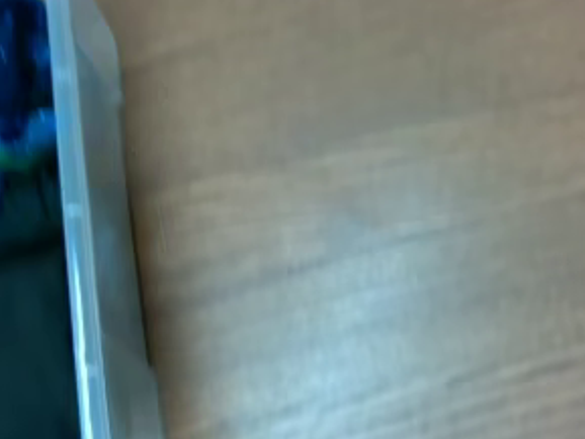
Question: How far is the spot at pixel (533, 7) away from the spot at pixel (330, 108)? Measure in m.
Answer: 0.161

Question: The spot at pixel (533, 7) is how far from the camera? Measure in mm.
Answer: 469

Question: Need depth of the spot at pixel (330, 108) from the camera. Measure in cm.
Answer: 47.0

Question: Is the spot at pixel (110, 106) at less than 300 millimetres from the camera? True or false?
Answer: False

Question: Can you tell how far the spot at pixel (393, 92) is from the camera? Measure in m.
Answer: 0.466

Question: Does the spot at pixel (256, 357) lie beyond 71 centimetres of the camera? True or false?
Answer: False

